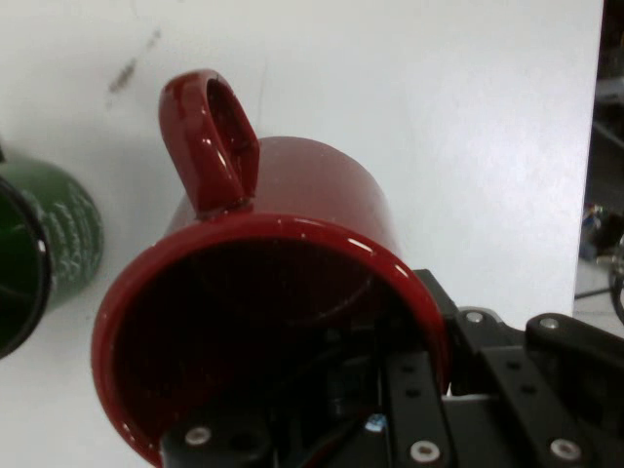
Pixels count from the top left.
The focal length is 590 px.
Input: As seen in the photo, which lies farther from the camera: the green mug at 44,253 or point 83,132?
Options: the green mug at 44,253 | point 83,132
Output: point 83,132
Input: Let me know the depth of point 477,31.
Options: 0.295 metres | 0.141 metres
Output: 0.295 metres
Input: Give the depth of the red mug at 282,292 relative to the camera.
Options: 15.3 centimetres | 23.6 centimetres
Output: 23.6 centimetres
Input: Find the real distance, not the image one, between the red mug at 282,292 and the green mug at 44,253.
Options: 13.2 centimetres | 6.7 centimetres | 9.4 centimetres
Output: 9.4 centimetres
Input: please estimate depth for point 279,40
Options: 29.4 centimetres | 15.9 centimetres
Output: 29.4 centimetres
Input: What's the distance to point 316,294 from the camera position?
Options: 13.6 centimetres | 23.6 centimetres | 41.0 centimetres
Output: 23.6 centimetres
